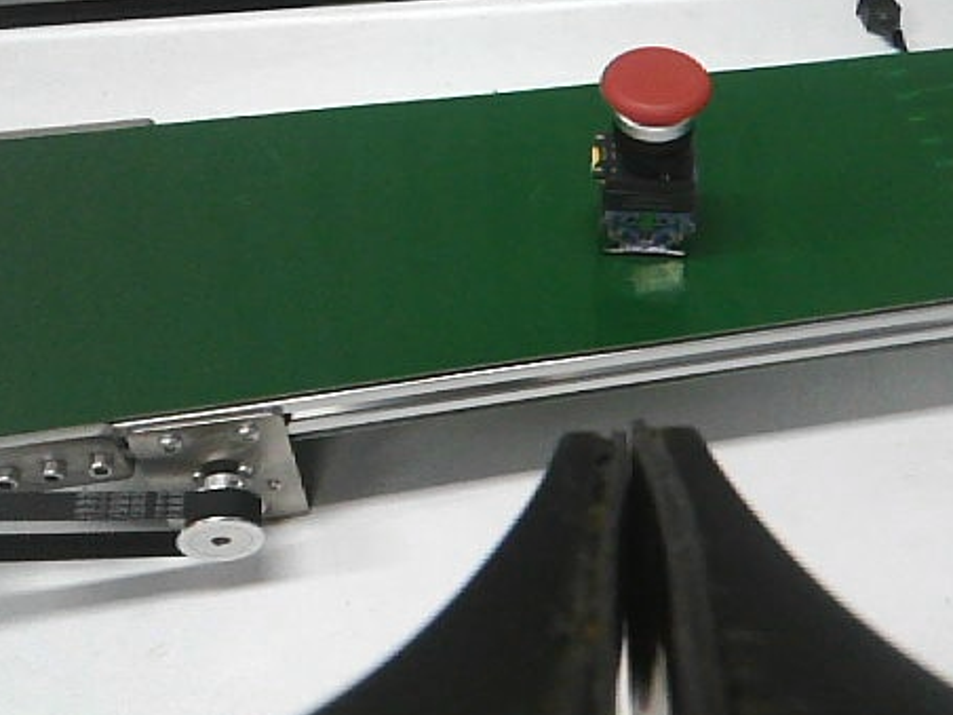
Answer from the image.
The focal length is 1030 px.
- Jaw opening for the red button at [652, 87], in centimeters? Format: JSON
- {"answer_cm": 3.7}
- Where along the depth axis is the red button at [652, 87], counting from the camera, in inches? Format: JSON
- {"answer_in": 13.8}
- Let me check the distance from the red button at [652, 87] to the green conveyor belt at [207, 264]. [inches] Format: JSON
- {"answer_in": 7.1}
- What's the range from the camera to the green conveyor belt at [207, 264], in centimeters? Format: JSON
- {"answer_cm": 38.8}
